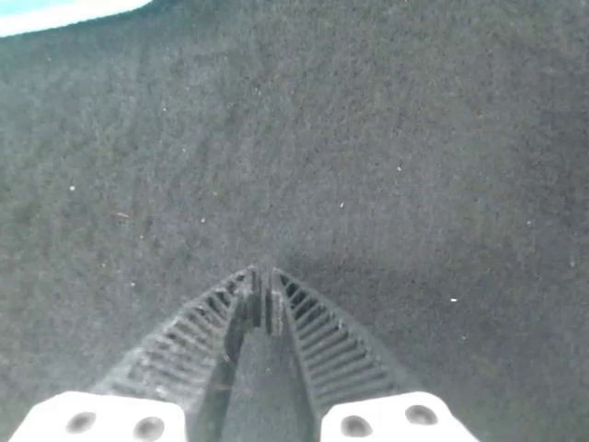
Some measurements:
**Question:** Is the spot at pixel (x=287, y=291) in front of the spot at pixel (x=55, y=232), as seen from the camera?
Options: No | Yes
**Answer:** Yes

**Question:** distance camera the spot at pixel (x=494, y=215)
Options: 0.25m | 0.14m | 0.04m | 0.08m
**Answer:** 0.14m

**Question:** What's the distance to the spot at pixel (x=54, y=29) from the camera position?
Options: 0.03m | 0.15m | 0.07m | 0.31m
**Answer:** 0.15m

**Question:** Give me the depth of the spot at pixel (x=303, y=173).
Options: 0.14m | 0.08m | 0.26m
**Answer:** 0.14m

